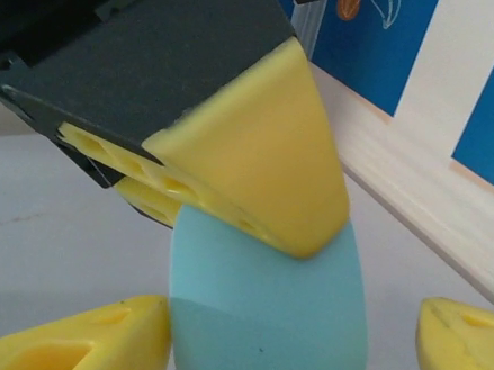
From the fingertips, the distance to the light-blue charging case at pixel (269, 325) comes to 1.0 cm.
